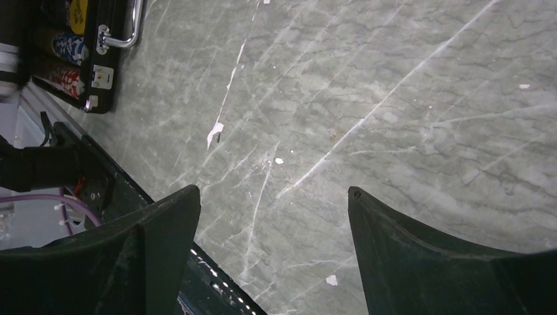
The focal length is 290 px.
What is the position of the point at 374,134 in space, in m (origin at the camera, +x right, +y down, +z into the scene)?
(0.065, -0.016, 0.205)

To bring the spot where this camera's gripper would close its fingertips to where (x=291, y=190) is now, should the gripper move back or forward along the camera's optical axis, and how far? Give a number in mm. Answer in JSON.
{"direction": "forward", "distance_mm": 95}

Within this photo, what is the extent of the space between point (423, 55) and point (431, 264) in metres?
0.16

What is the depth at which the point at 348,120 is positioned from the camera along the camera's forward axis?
8.46 inches

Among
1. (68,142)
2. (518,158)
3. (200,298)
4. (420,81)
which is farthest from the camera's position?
(68,142)

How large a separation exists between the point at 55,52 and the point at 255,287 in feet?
1.34

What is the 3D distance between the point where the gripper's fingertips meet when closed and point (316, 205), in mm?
91

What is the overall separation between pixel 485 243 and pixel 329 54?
0.543ft

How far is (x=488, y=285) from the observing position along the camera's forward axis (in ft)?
0.16

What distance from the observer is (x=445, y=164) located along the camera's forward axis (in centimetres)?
18.1

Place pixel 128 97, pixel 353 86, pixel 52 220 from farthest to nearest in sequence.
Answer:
pixel 52 220, pixel 128 97, pixel 353 86

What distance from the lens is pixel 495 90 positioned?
16.6 centimetres

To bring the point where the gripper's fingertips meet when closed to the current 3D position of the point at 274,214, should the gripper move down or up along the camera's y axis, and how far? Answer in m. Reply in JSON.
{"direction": "down", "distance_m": 0.033}

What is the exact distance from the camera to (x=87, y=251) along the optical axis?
0.07 metres

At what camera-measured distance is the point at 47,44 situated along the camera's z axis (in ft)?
1.30

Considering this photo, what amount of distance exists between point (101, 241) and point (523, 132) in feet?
0.68

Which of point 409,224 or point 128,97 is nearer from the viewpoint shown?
point 409,224

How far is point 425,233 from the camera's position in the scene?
0.277 ft

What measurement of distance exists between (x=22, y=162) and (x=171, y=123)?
21.3 cm

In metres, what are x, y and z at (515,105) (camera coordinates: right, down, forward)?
(0.133, -0.029, 0.161)

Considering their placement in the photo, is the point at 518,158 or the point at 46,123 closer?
the point at 518,158

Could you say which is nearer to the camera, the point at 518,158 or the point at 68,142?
the point at 518,158

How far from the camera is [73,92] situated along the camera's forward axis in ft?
1.20

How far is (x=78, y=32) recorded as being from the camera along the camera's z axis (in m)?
0.36

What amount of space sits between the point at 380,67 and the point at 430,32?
0.120 ft

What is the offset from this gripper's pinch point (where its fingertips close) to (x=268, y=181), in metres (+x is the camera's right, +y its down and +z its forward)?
(-0.007, 0.004, 0.107)

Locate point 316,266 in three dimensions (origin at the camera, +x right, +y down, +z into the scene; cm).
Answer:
(2.7, 9.1, 23.4)
